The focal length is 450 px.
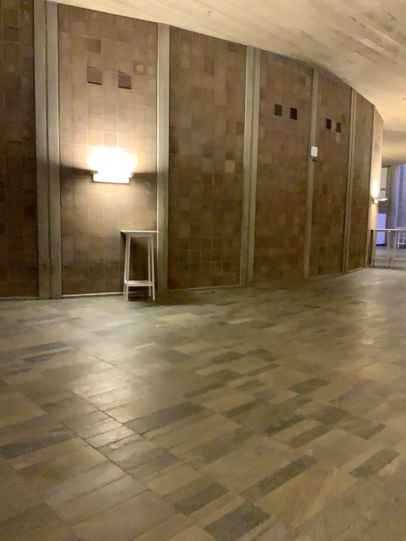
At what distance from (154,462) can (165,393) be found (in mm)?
1037

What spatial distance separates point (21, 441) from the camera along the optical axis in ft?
9.14

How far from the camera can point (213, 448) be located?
274 cm

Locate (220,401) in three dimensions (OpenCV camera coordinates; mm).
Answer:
(136, 1050, 3451)

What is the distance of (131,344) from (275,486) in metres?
2.76

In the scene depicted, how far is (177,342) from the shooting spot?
196 inches

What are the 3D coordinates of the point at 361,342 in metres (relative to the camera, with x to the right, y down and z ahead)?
(1.76, 0.86, 4.98)

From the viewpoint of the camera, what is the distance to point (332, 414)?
325 cm

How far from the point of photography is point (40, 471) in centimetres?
247

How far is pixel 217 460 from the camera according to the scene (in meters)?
2.60

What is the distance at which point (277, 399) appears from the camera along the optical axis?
11.5 ft

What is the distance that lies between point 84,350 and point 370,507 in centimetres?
316

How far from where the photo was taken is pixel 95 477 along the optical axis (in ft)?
7.93

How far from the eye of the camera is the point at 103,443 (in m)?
2.77

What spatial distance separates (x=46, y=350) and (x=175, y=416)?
1984mm

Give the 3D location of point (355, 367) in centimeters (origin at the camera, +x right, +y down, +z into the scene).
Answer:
(143, 97, 422)
